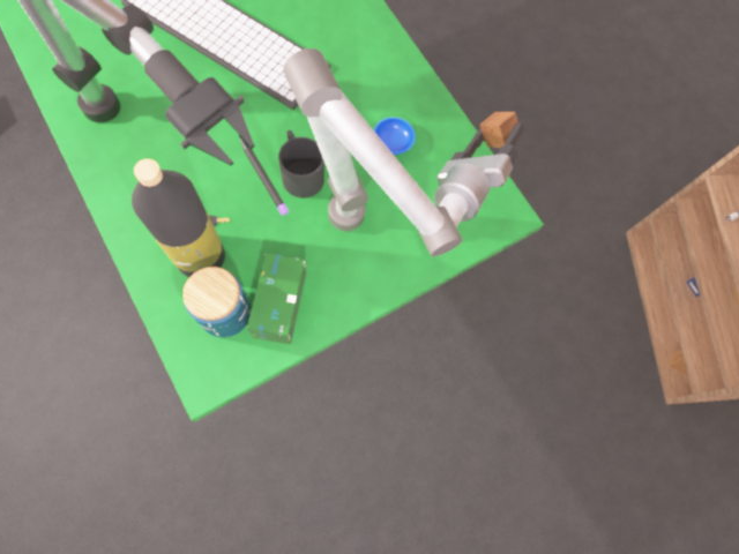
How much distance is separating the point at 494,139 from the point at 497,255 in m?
1.04

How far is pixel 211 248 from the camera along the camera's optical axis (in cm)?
90.9

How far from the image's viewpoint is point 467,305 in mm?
1914

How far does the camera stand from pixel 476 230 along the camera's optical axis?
1053mm

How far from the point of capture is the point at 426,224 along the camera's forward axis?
0.78 metres

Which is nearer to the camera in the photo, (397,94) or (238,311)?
(238,311)

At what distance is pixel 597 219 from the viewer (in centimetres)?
205.8

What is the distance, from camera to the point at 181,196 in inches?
29.74

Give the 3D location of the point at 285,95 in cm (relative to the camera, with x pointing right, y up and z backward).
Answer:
(-16.6, 36.3, -110.1)

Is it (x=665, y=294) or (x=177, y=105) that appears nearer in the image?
(x=177, y=105)

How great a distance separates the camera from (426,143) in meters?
1.11

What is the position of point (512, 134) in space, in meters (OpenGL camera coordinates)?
(0.245, 0.245, -0.939)

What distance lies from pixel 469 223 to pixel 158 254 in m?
0.58

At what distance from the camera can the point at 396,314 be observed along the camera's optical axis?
188.5 centimetres

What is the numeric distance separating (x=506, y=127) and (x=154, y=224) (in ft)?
1.98

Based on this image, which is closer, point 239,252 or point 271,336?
point 271,336

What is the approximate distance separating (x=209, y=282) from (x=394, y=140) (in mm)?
476
